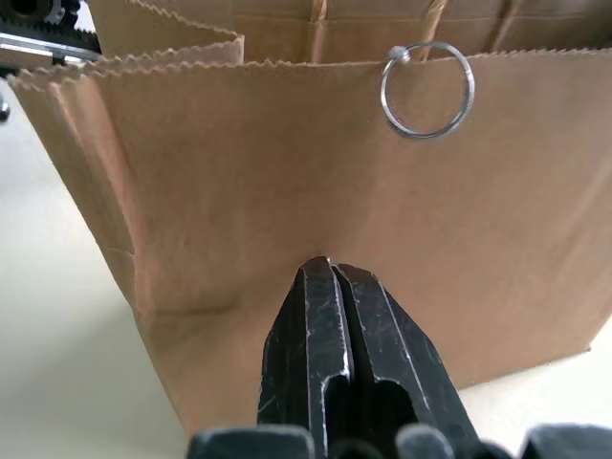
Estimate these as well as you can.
What's the as-the-crow-flies distance from the spot at (600, 67) to the spot at (142, 282)?
A. 0.125 meters B. 0.042 meters C. 0.087 meters D. 0.061 meters
A
What's the as-the-crow-flies distance from the spot at (229, 108) to the spot at (306, 205)?
A. 0.019 meters B. 0.029 meters C. 0.045 meters
B
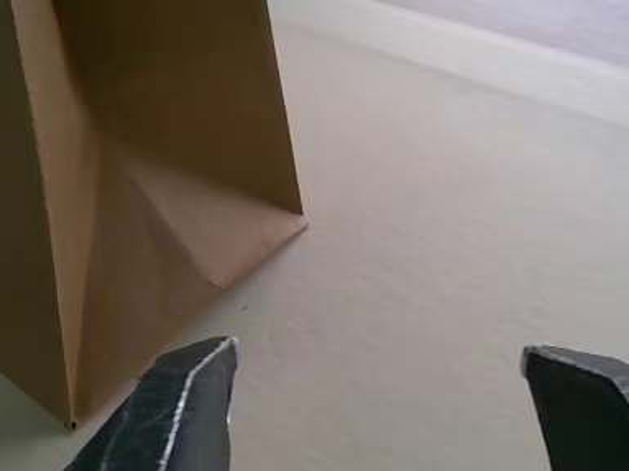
What's the as-the-crow-flies distance from the spot at (257, 360) to the spot at (222, 460)?
A. 0.088 meters B. 0.041 meters C. 0.019 meters
A
What's the as-the-crow-flies distance from the spot at (247, 201) to the spot at (544, 35)?
A. 0.190 meters B. 0.101 meters C. 0.663 meters D. 0.355 meters
A
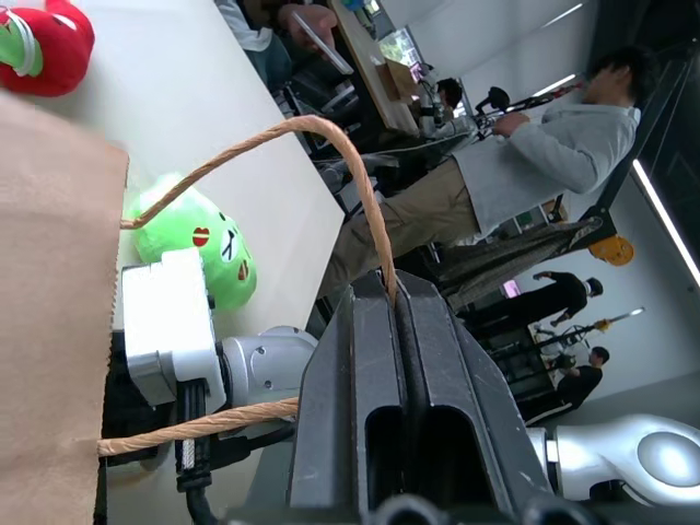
What's the as-the-crow-flies distance from the spot at (388, 304) to the spot at (81, 314)?
A. 0.098 meters B. 0.154 meters
A
What's the as-the-crow-flies distance from the spot at (409, 361) to the spot at (100, 208)?
A. 0.389 meters B. 0.070 meters C. 0.124 meters D. 0.220 meters
C
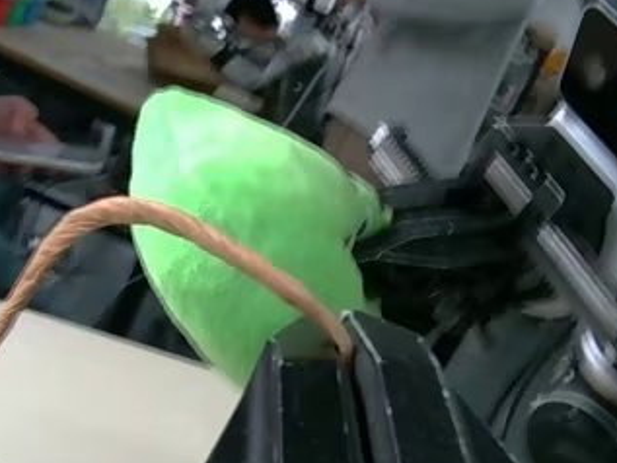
What's the as-the-crow-flies distance from the spot at (351, 432) to the spot at (577, 160)?
A. 0.045 meters B. 0.075 meters C. 0.124 meters D. 0.206 meters
D
What's the as-the-crow-flies distance from the spot at (460, 413) to the spot at (584, 65)?
A. 0.340 meters B. 0.065 meters C. 0.113 meters D. 0.196 meters
D
